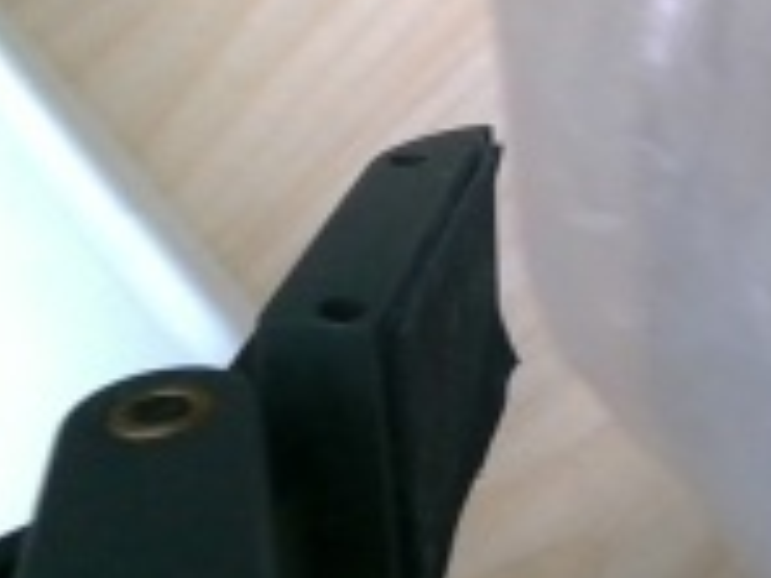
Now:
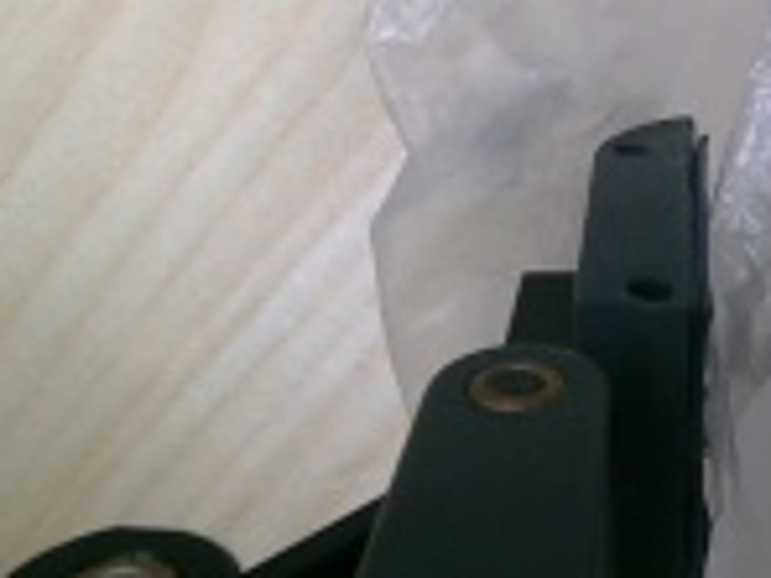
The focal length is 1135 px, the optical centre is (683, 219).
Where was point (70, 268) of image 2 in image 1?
[312, 49]
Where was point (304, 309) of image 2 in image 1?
[482, 80]
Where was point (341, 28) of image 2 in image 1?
out of view
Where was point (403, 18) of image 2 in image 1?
out of view
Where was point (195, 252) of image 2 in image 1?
[405, 41]
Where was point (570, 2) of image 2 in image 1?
out of view
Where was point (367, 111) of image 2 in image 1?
out of view
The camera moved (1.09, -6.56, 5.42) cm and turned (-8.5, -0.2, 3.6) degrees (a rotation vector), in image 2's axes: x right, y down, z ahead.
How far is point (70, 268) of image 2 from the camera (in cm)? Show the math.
Match in image 1: (312, 49)
Lens distortion: small
With the camera's turn undone = (312, 49) rotated by (8.5, 0.2, -3.6) degrees = (289, -103)
Parallax in y = -103 - 268 = -371 px
Pixels from centre = -103 - 219 = -322 px
Depth = (focal length · move down - pixels from centre · move ahead) / parallax = (1135 · (-6.56) - (-322) · 5.42) / (-371) = (-7445.6 - (-1745.24)) / (-371) = -5700.36 / (-371) = 15.4 cm
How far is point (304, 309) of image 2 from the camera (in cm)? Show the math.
Match in image 1: (482, 80)
Lens distortion: small
With the camera's turn undone = (482, 80) rotated by (8.5, 0.2, -3.6) degrees = (466, -82)
Parallax in y = -82 - 309 = -391 px
Pixels from centre = -82 - 219 = -301 px
Depth = (focal length · move down - pixels from centre · move ahead) / parallax = (1135 · (-6.56) - (-301) · 5.42) / (-391) = (-7445.6 - (-1631.42)) / (-391) = -5814.18 / (-391) = 14.9 cm
